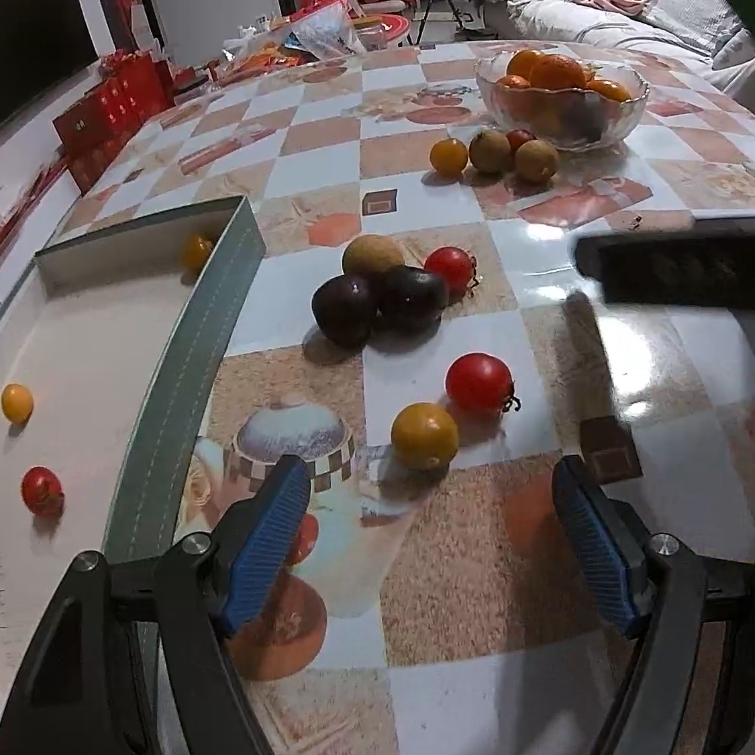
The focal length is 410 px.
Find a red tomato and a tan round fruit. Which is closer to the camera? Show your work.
Red tomato: pixel (480, 385), depth ≈ 13.2 cm
Tan round fruit: pixel (535, 158), depth ≈ 21.3 cm
Comparison: 13.2 < 21.3
Answer: red tomato
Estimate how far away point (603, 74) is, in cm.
25.0
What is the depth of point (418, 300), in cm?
15.7
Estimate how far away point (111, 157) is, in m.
1.479
